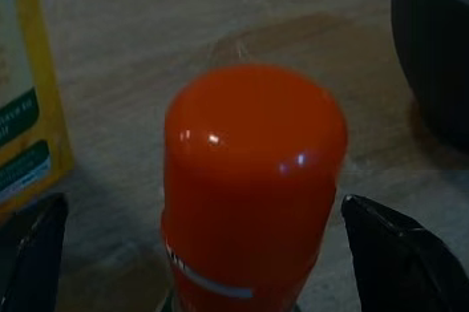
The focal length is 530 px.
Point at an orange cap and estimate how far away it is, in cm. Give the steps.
Position in the image: (253, 218)
Edge pixels: (165, 200), (331, 205)
Span in pixels = sqrt((331 - 165)^2 + (205 - 200)^2) = 166 px
Physical span ≈ 2.5 cm
Depth = focal length * physical span / span in pixels = 530 * 2.5 / 166 = 8.0 cm
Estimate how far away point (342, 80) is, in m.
0.232
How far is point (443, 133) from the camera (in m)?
0.200
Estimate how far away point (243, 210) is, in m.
0.075
